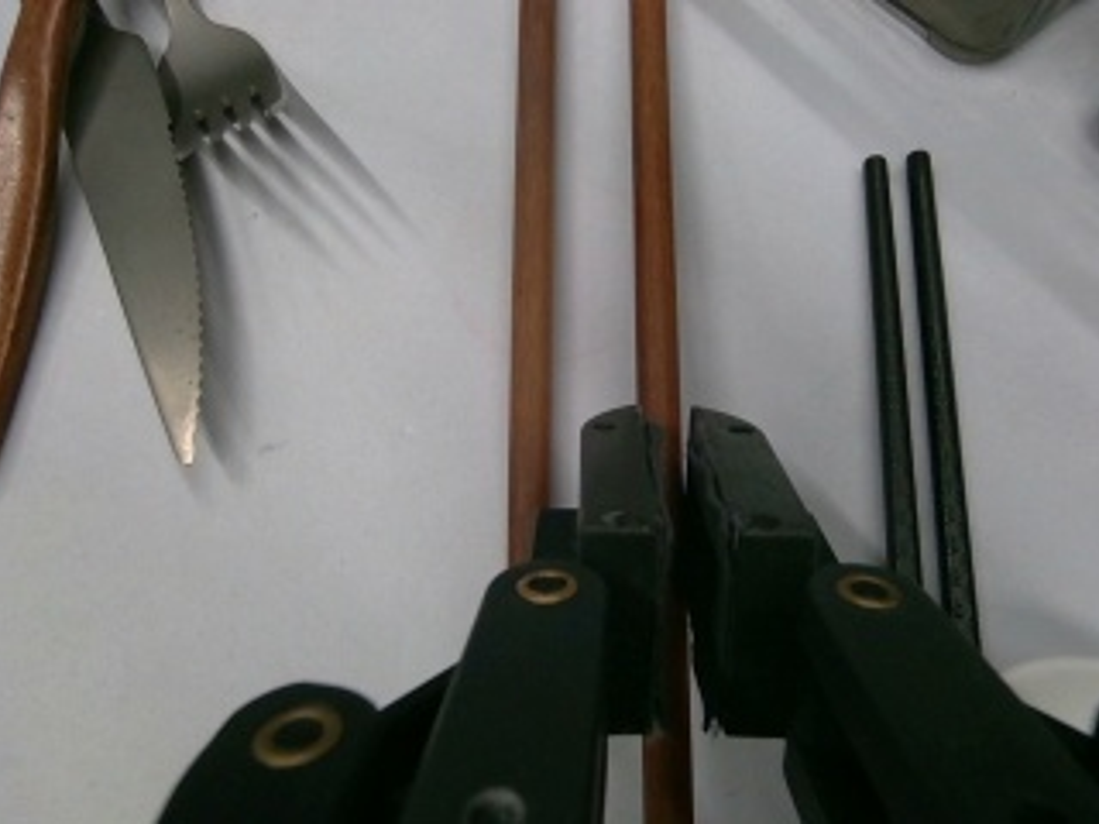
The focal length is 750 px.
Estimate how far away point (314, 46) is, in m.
0.158
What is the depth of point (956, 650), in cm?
6.0
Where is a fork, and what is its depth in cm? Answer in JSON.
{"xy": [224, 87], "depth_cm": 14.9}
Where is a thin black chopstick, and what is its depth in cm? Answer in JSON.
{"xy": [901, 499], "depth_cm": 11.9}
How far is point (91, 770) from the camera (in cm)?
11.1
